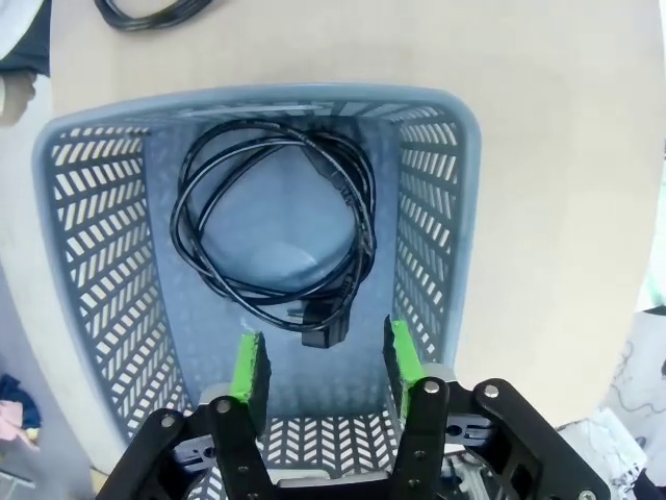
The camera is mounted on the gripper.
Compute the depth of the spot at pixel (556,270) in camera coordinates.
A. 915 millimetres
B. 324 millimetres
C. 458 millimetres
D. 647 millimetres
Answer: B. 324 millimetres
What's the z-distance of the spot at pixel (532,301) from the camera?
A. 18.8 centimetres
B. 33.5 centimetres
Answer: B. 33.5 centimetres
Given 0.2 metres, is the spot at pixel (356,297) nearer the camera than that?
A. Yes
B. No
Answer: B. No
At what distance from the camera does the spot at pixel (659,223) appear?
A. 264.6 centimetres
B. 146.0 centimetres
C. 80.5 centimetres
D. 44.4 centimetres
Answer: D. 44.4 centimetres
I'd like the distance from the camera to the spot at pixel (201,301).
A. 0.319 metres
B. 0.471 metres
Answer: A. 0.319 metres
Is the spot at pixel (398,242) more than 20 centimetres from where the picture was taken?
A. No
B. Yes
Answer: B. Yes
